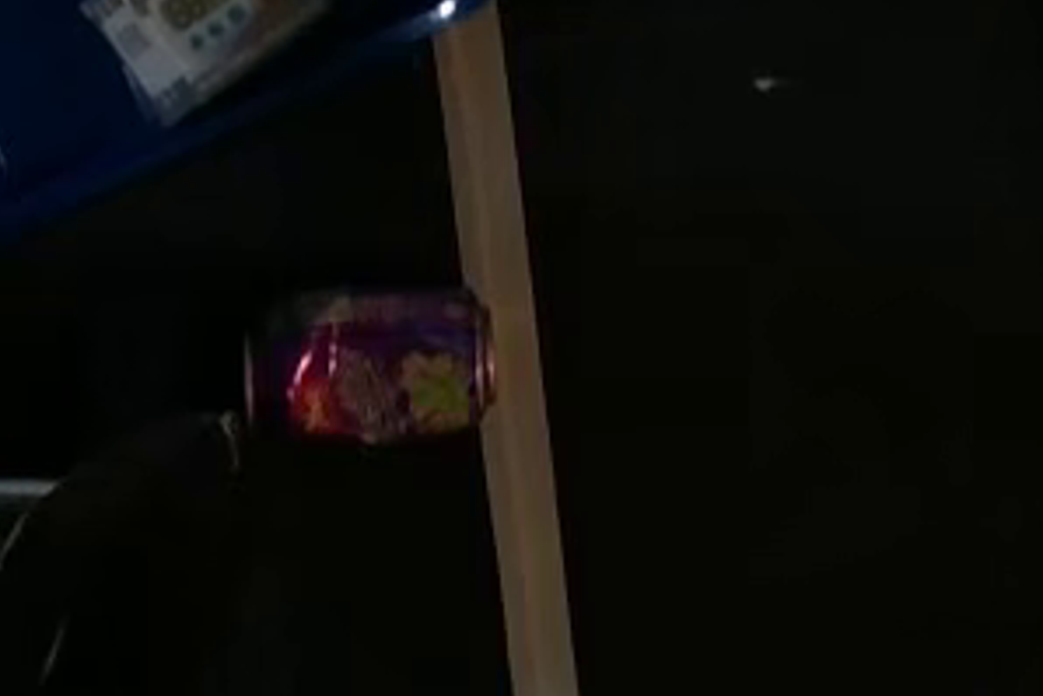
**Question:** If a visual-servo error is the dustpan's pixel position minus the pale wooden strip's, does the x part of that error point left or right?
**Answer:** Left

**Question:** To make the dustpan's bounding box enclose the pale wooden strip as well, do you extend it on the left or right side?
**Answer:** Right

